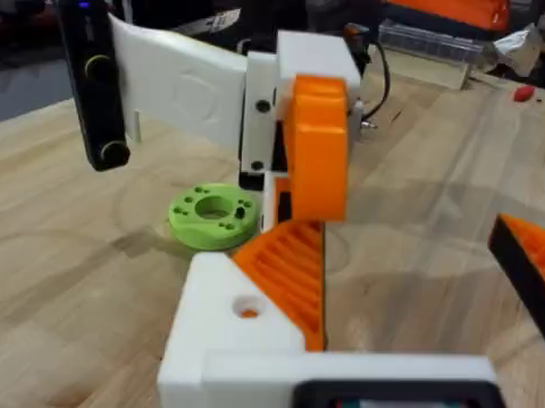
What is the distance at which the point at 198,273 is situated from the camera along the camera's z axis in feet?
0.40

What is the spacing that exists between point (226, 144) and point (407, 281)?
224 millimetres

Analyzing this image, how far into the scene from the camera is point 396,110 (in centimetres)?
69.1

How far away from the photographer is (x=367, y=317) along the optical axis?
34.8 centimetres

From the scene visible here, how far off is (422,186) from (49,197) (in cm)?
43.1

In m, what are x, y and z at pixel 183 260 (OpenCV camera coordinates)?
(-0.083, 0.053, 0.394)

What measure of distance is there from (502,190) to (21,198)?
1.855 ft

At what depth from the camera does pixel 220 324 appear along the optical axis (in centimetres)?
10.4

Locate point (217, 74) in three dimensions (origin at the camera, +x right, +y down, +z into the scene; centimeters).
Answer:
(-3.2, -7.6, 24.5)

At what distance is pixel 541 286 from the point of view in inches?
5.01

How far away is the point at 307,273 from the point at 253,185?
14.8 cm

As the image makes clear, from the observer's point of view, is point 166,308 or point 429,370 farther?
point 166,308

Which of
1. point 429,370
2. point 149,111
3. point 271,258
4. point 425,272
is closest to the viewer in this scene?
point 429,370

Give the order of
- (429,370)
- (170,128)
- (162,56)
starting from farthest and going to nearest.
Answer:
(170,128) > (162,56) > (429,370)

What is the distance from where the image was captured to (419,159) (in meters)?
0.57

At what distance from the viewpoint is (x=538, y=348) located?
1.083 feet

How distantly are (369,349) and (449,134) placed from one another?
1.418 ft

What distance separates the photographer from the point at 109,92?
0.28 meters

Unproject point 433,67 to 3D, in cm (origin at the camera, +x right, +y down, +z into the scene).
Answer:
(31.3, -26.6, 78.7)

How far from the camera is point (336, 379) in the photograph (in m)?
0.08

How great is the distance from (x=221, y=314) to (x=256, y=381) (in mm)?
24

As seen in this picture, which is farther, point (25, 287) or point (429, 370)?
point (25, 287)

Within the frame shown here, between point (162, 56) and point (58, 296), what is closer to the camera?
point (162, 56)
